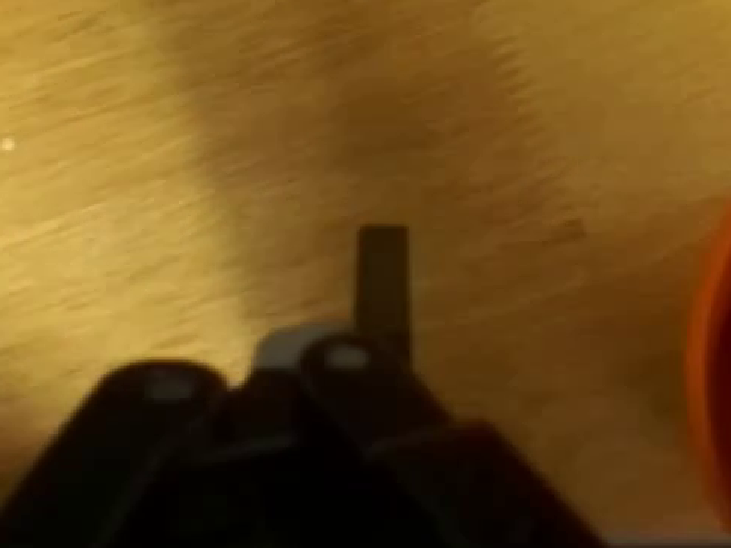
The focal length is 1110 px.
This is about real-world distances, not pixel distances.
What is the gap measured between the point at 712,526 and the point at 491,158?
82 mm

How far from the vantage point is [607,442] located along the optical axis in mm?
217

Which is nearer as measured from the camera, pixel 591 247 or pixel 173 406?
pixel 173 406

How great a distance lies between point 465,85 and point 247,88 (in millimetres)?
44

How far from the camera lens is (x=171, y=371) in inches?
4.68

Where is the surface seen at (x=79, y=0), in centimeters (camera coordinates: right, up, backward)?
(-5.9, 5.7, -22.7)

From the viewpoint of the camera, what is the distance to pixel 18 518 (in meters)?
0.099

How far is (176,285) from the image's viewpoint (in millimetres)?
224

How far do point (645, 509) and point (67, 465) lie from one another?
0.140 metres

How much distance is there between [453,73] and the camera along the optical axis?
0.724 feet

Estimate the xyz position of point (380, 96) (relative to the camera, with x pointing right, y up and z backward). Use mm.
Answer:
(3, 36, -222)

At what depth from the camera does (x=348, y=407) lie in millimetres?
115

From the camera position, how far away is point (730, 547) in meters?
0.098

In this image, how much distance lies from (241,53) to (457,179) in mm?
51

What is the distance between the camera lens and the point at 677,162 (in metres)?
0.216

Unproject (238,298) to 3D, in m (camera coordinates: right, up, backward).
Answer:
(-0.025, -0.005, -0.223)

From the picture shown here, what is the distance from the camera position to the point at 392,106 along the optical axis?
0.222m

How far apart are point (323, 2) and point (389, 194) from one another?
0.042m

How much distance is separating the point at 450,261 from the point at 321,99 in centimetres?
4.2
